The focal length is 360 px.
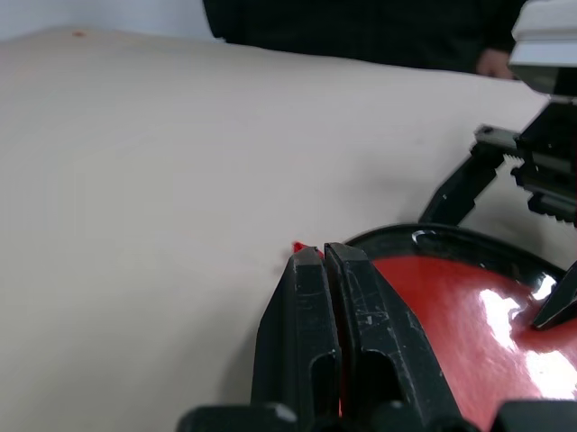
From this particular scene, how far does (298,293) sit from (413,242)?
0.397 feet

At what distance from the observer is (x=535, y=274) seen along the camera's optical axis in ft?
0.531

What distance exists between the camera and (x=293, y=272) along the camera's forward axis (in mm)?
77

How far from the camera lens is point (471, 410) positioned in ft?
0.394

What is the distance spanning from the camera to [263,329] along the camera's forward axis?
6.8 centimetres

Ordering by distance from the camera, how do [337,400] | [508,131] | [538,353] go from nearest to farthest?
[337,400], [538,353], [508,131]

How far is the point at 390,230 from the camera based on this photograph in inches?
7.14

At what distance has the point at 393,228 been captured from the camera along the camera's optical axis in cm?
18.1

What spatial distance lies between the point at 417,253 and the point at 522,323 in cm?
5.1

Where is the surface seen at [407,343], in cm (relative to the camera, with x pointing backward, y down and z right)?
(-6.2, 2.2, 2.1)

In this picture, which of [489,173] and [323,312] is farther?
[489,173]

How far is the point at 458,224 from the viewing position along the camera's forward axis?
0.683 ft

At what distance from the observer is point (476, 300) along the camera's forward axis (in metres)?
0.156

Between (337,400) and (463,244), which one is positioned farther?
(463,244)

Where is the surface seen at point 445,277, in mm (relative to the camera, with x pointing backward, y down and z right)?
(-165, 28, 73)

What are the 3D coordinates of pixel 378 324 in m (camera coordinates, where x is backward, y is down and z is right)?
(-0.065, 0.020, 0.016)

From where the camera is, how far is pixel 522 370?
0.445ft

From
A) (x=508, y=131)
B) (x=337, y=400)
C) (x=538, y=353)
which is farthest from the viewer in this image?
(x=508, y=131)

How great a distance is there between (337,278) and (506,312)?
4.56 inches

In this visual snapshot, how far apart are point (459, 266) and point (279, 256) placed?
0.089 meters

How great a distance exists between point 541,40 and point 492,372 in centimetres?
12.8

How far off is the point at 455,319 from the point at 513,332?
0.023m

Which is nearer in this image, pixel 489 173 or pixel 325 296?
pixel 325 296
